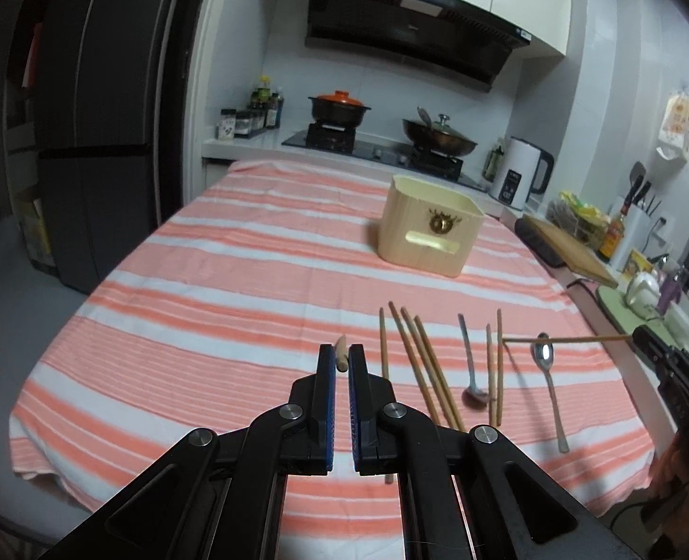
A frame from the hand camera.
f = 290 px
Depth reading at the spot at pixel (x=160, y=69)? No need to be exact.
Around 587 mm

Which one is less deep in the scene, the spot at pixel (x=375, y=371) or the spot at pixel (x=495, y=209)?
The spot at pixel (x=375, y=371)

Work out how far the spot at pixel (x=486, y=391) is from the camera's viewpoint. No need to be exact.
Around 305 mm

How far is the spot at pixel (x=310, y=505) to the spot at pixel (x=526, y=265)? No need to be exact.
Around 682 mm

Guess how far the spot at pixel (x=526, y=265) is from the lens. No need to be exact.
Around 620 mm

